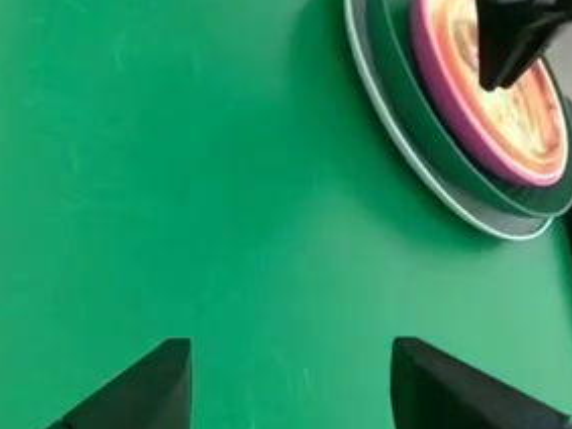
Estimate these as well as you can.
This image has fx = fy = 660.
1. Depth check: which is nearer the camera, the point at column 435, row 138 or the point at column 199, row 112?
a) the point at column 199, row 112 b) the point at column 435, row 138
a
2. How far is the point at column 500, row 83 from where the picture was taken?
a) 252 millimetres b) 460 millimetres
b
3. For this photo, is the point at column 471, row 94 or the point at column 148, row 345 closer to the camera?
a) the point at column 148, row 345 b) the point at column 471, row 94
a
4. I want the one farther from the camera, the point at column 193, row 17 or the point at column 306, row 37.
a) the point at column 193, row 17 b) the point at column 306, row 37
b
